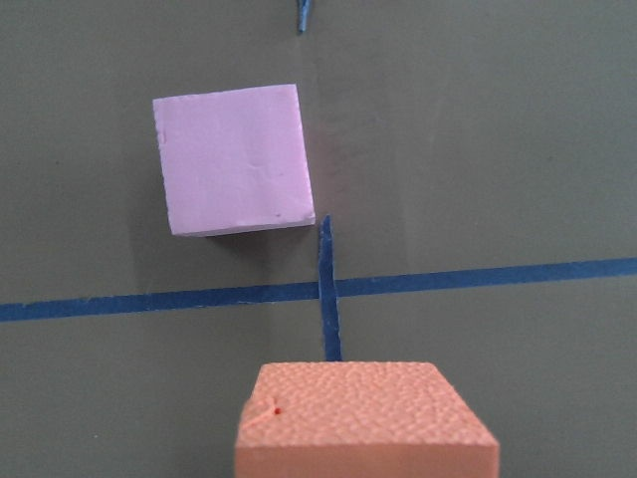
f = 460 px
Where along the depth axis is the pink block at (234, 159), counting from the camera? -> 19.8cm
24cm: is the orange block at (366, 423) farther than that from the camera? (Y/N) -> N
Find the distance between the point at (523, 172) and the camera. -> 26.1cm
